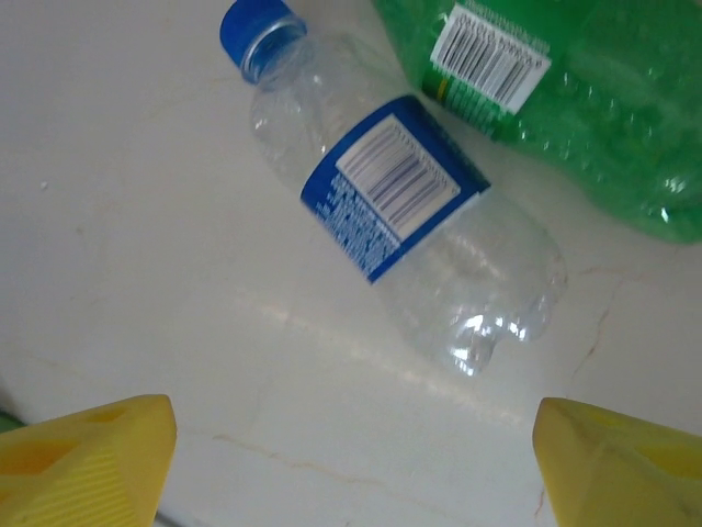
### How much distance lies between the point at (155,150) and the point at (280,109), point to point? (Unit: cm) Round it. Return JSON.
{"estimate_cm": 11}

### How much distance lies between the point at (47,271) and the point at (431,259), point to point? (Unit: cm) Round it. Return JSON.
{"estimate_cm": 24}

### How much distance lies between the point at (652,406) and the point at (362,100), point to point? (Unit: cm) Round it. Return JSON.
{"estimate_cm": 17}

